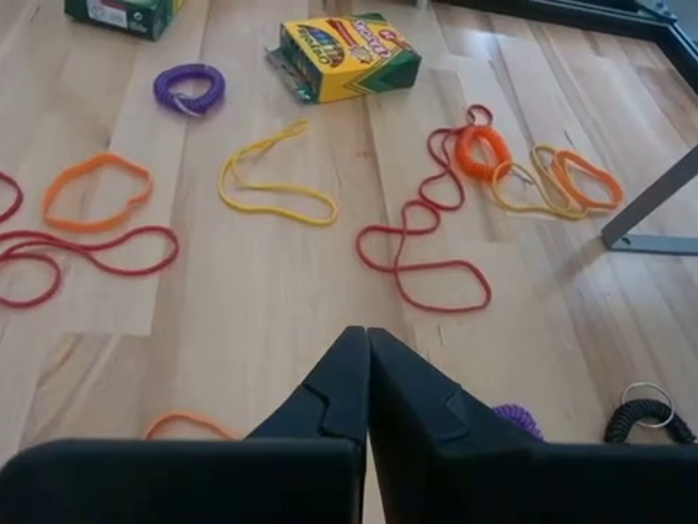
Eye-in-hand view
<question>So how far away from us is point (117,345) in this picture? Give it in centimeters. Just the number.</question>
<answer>22.9</answer>
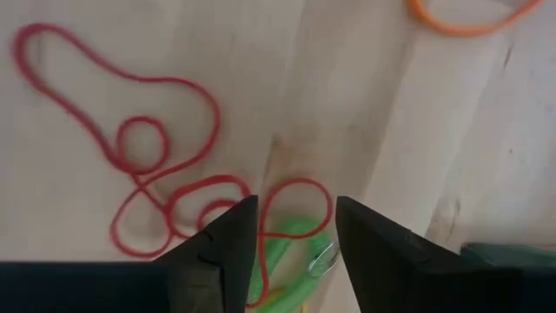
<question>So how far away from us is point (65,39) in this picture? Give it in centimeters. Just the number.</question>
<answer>10.6</answer>
